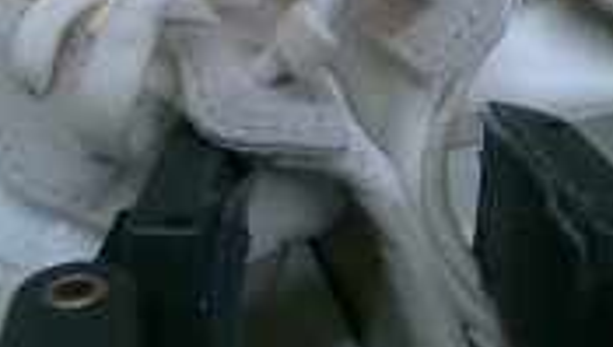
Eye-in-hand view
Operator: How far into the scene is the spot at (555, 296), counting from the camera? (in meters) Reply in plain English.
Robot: In camera coordinates, the spot at (555, 296) has a depth of 0.079 meters.
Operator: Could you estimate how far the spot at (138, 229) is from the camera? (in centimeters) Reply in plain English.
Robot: From where the picture was taken, the spot at (138, 229) is about 7.1 centimeters away.
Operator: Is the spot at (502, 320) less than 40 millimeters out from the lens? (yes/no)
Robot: No.
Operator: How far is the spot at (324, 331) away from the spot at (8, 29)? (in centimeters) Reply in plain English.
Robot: The segment joining the spot at (324, 331) and the spot at (8, 29) has a length of 5.6 centimeters.
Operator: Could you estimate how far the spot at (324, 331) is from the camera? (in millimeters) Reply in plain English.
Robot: The z-distance from the camera to the spot at (324, 331) is 104 millimeters.
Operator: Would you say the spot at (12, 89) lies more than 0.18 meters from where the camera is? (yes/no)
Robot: No.
